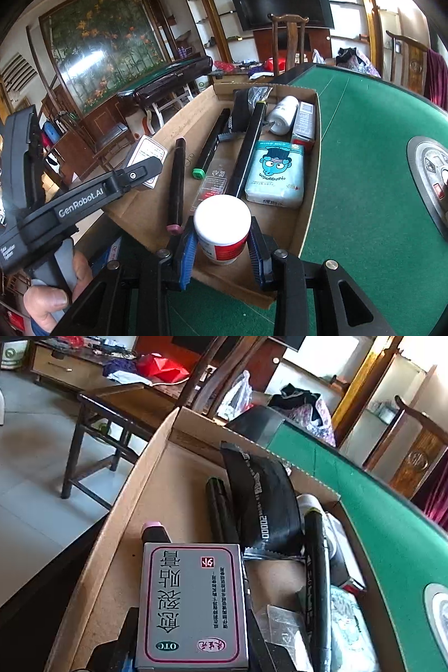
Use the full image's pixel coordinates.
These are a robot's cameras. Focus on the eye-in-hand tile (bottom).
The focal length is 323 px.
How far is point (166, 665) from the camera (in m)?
0.088
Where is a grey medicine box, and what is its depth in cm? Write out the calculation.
Position in the image: (194, 614)
Edges: (139, 615), (245, 616)
Size in the image = sqrt((245 - 139)^2 + (616 - 615)^2) = 106 px
Physical size: about 3.3 cm
Distance = focal length * physical size / size in the image = 323 * 3.3 / 106 = 10.1 cm
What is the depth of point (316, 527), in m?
0.218
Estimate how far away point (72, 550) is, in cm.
18.9
